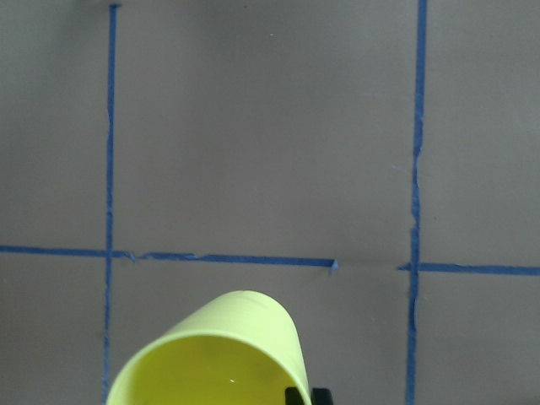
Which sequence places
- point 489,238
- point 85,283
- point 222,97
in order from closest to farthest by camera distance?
1. point 489,238
2. point 222,97
3. point 85,283

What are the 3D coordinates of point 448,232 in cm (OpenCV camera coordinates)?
(20.4, 3.6, 44.9)

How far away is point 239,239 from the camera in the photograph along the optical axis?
19.53 inches

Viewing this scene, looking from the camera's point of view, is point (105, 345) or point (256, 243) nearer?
point (256, 243)

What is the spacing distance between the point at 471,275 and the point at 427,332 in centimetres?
8.2

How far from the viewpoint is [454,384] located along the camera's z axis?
446mm

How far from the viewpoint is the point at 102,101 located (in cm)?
53.5

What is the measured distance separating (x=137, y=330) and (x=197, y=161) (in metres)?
0.239

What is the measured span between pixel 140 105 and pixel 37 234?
0.776 ft

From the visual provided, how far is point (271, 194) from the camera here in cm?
48.9

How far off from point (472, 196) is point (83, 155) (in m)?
0.501

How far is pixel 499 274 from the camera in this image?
1.438 feet

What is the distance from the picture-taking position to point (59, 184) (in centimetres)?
54.7

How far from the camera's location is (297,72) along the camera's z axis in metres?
0.485

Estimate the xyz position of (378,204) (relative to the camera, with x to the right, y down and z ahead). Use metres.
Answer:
(0.128, 0.004, 0.464)

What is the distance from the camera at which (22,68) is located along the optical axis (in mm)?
560

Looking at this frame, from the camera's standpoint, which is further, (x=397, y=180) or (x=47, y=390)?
(x=47, y=390)

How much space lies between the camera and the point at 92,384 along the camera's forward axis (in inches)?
20.97

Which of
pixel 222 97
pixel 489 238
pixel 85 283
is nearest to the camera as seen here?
pixel 489 238

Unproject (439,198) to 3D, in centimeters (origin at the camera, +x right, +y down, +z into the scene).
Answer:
(19.5, -0.3, 45.2)

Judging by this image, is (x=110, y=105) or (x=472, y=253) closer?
(x=472, y=253)

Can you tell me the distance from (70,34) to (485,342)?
66.4 centimetres

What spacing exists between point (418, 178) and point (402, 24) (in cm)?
18.4
